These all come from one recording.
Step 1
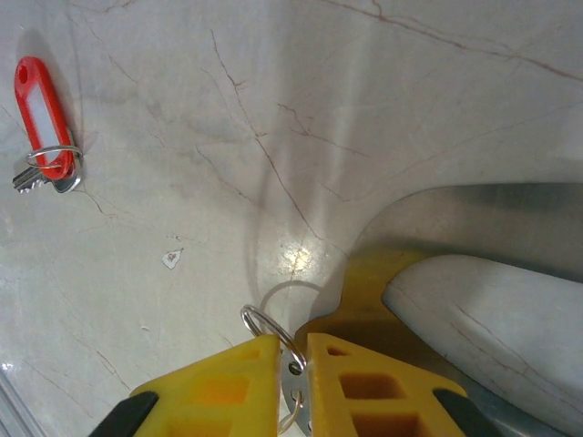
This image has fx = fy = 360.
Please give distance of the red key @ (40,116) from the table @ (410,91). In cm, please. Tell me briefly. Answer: That's roughly 13.7cm.
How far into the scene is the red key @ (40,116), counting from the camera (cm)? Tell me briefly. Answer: Around 13.7cm.
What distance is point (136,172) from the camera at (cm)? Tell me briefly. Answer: The camera is 12.1cm from point (136,172).
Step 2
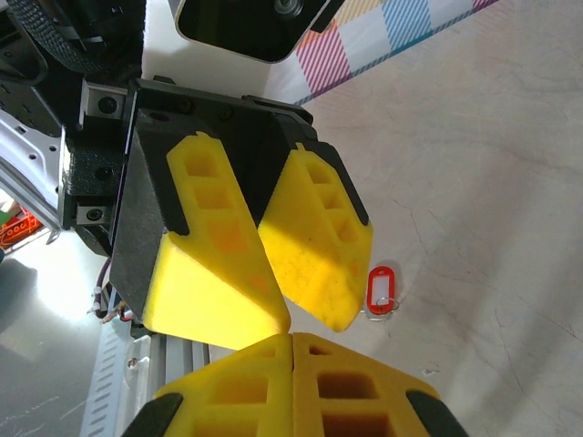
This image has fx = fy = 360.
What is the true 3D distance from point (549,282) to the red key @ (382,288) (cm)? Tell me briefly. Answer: Around 11.8cm.
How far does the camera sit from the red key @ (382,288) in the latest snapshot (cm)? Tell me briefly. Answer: Depth: 30.3cm.
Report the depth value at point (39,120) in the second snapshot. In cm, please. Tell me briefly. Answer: Roughly 20.5cm from the viewpoint.
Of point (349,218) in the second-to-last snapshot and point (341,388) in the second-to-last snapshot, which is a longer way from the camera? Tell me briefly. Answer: The farther one is point (349,218) in the second-to-last snapshot.
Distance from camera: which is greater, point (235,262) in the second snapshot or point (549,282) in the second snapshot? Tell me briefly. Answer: I'd go with point (549,282) in the second snapshot.
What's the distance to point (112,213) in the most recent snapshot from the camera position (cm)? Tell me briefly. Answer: Around 13.7cm.
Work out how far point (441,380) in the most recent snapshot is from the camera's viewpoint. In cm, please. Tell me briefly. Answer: Point (441,380) in the most recent snapshot sits about 23.7cm away.
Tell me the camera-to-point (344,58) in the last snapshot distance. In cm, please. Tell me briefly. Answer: Depth: 68.0cm.
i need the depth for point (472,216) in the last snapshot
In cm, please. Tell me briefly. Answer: The depth is 32.1cm.
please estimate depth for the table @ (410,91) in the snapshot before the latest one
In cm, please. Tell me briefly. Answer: Close to 7.4cm.
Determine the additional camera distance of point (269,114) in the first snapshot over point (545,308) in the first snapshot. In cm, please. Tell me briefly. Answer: Just about 2.2cm.
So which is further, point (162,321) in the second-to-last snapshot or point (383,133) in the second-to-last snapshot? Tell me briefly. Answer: It's point (162,321) in the second-to-last snapshot.
